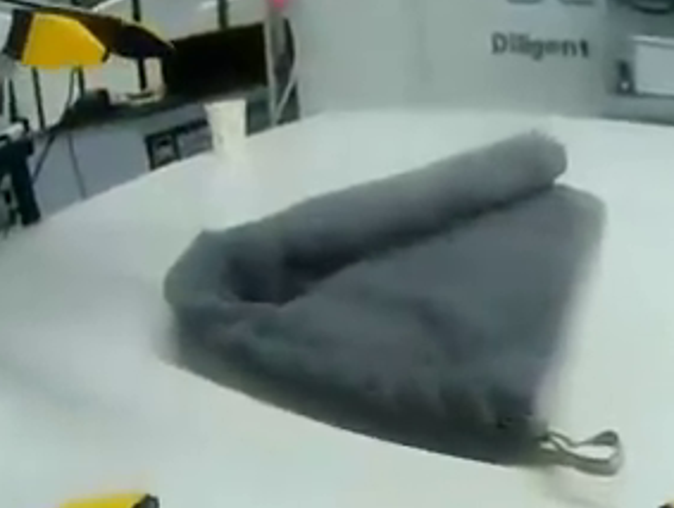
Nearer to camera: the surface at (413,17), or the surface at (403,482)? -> The surface at (403,482)
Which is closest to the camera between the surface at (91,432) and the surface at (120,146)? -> The surface at (91,432)
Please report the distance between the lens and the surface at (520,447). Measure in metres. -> 0.18 metres
